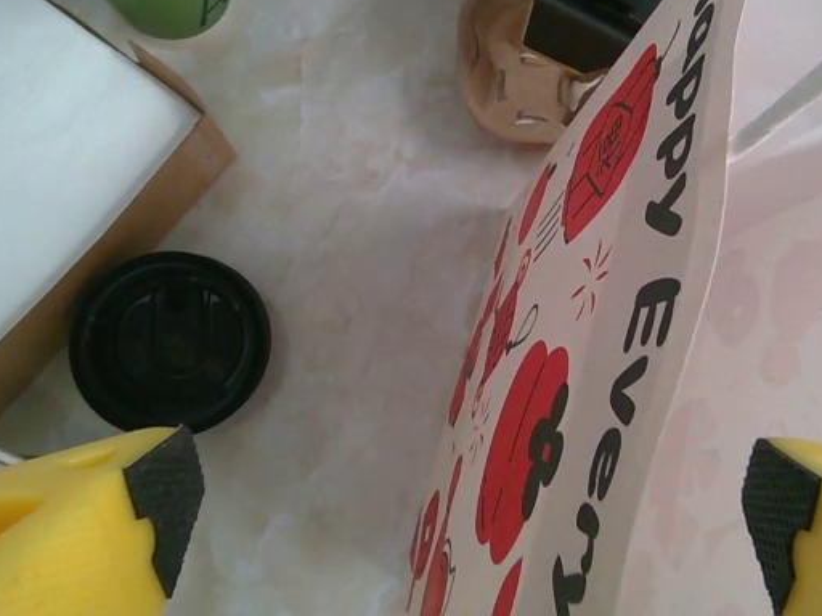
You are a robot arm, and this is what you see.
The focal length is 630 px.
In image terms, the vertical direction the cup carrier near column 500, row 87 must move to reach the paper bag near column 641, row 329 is down.
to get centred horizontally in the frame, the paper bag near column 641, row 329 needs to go left.
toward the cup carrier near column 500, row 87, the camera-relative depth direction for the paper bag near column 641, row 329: farther
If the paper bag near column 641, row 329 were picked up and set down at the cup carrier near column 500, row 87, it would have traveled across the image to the left.
